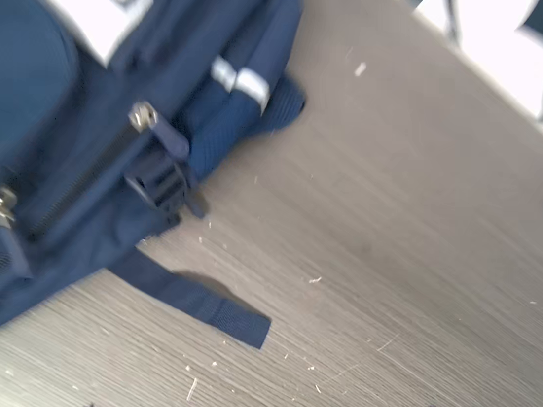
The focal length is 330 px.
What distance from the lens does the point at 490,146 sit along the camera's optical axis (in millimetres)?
403

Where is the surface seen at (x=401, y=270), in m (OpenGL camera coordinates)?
(0.129, -0.064, -0.330)

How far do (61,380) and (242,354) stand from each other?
0.136m

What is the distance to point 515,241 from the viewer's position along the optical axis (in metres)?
0.380

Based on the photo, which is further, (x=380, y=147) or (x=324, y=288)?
(x=380, y=147)

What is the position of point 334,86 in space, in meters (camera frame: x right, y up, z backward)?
(0.064, 0.112, -0.358)

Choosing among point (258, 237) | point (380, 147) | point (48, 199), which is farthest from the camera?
point (380, 147)

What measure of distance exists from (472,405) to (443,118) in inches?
11.31

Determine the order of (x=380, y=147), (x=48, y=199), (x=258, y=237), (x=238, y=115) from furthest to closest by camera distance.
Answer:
(x=380, y=147)
(x=258, y=237)
(x=238, y=115)
(x=48, y=199)

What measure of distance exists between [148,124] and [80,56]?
70 mm

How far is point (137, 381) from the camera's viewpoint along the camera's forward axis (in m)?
0.246

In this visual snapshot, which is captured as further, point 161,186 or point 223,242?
point 223,242

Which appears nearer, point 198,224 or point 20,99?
point 20,99

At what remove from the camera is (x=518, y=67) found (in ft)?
1.400

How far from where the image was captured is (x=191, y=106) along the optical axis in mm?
261

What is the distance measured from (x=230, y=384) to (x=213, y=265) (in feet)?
0.304

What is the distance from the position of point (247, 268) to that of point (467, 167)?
277mm

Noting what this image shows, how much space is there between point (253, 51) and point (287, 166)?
0.321 feet

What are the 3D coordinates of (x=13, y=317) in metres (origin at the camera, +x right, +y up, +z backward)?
(-0.185, -0.077, -0.228)

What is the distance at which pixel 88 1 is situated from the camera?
0.755 feet

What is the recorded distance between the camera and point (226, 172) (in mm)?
302

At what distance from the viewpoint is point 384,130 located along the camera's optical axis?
363 mm

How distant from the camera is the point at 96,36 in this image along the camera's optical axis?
0.746 ft
